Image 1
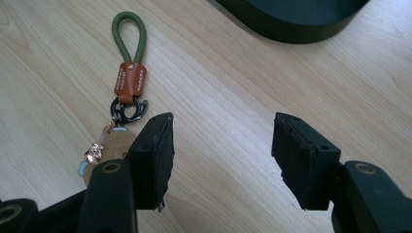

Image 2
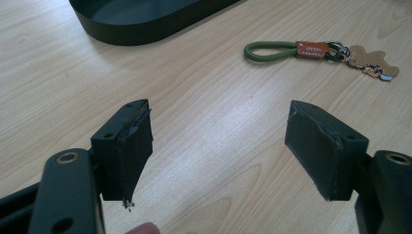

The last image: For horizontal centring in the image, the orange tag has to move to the left.
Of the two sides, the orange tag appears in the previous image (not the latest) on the left.
